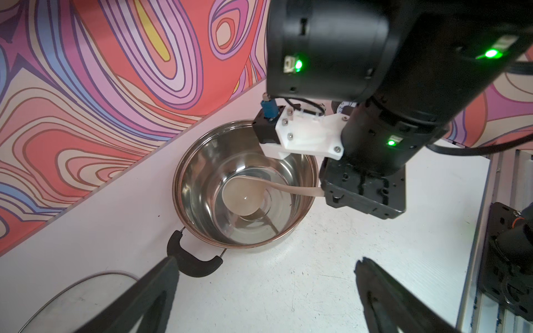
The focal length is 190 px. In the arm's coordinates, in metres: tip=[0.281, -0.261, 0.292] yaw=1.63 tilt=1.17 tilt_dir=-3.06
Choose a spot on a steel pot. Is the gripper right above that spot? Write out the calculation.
Steel pot: pixel (224, 155)
Spot straight below the gripper: (275, 313)
Gap right in the image ≈ -0.108 m
Gap up in the image ≈ 0.264 m
Image right, in the arm's axes = (cos(yaw), sin(yaw)) = (cos(1.63), sin(1.63)) = (-0.059, 0.998)
Image up, in the arm's axes = (-sin(yaw), cos(yaw)) = (-0.998, -0.059)
Move = gap right * image right + gap up * image up = -0.108 * (-0.059, 0.998) + 0.264 * (-0.998, -0.059) = (-0.257, -0.123) m
Goal = tip + move = (0.281, -0.261) + (-0.257, -0.123) = (0.024, -0.384) m
Distance to move = sqrt((-0.257)^2 + (-0.123)^2) = 0.285 m
Lined up (within 0.02 m)? 0.285 >= 0.02, so no
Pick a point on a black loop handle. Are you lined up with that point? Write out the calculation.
Black loop handle: pixel (193, 267)
Spot straight below the gripper: (275, 313)
Gap right in the image ≈ -0.108 m
Gap up in the image ≈ 0.038 m
Image right, in the arm's axes = (cos(yaw), sin(yaw)) = (cos(1.63), sin(1.63)) = (-0.059, 0.998)
Image up, in the arm's axes = (-sin(yaw), cos(yaw)) = (-0.998, -0.059)
Move = gap right * image right + gap up * image up = -0.108 * (-0.059, 0.998) + 0.038 * (-0.998, -0.059) = (-0.032, -0.110) m
Goal = tip + move = (0.281, -0.261) + (-0.032, -0.110) = (0.249, -0.371) m
Distance to move = sqrt((-0.032)^2 + (-0.110)^2) = 0.115 m
Lined up (within 0.02 m)? 0.115 >= 0.02, so no
